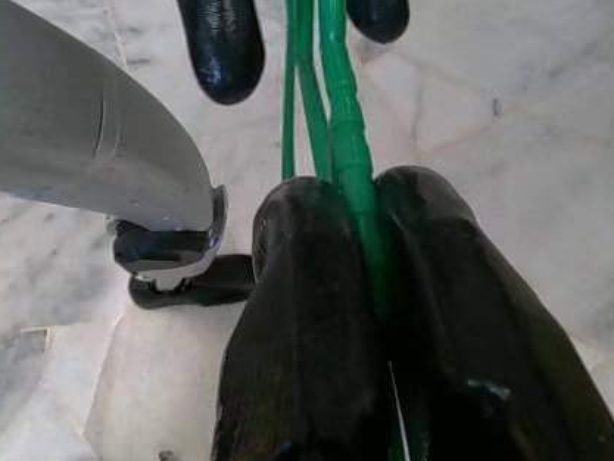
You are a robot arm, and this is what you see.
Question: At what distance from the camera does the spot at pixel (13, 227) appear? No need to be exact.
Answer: 85 cm

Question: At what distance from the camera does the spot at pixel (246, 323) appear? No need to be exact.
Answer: 7 cm

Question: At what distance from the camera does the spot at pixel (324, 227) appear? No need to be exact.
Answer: 8 cm

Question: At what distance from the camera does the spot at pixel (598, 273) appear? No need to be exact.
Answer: 86 cm

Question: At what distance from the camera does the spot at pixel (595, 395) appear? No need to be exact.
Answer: 6 cm

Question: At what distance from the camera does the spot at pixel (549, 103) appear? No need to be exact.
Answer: 94 cm

